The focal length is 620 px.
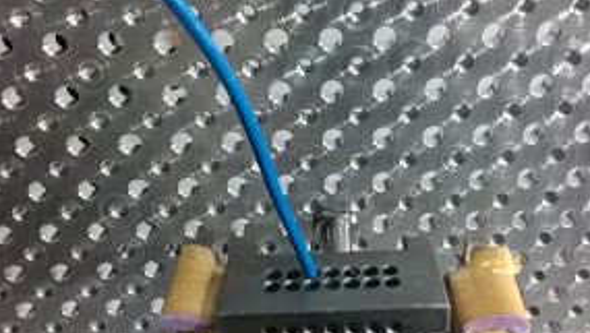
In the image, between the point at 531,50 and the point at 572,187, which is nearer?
the point at 531,50

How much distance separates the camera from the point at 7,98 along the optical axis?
0.244m

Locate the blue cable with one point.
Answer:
[222, 69]

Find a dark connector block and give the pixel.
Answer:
(332,311)

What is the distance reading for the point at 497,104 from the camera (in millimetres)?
237

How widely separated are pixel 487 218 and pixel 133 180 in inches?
5.82

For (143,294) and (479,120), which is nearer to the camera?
(479,120)

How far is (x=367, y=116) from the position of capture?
24.2cm

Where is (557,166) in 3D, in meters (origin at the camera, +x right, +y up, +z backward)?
(0.107, 0.000, -0.248)

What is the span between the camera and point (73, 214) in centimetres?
26.6

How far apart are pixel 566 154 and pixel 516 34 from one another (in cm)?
5.6

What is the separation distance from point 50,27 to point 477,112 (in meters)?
0.161

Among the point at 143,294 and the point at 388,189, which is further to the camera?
the point at 143,294

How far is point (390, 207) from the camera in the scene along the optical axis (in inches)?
10.20

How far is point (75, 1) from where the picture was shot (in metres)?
0.227

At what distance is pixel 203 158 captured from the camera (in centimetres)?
25.2

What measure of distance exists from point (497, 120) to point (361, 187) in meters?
0.060

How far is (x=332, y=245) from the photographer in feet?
0.814

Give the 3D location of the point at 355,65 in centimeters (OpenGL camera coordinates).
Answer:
(2.3, 3.8, -23.3)
